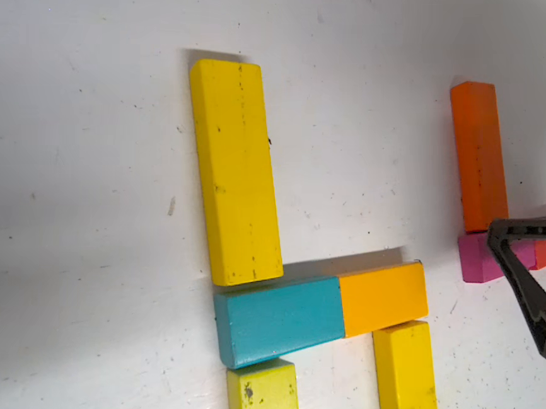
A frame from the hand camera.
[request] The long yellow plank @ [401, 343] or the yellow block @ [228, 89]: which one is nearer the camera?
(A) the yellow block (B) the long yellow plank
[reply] A
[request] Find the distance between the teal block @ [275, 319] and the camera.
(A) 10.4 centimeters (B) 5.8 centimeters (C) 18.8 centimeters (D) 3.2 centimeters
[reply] C
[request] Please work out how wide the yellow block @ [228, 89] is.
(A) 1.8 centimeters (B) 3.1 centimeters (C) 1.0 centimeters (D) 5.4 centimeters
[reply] B
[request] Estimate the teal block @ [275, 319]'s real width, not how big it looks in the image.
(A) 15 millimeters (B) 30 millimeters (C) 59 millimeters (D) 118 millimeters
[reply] B
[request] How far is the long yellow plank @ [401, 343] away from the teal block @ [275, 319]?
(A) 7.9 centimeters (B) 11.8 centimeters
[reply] A
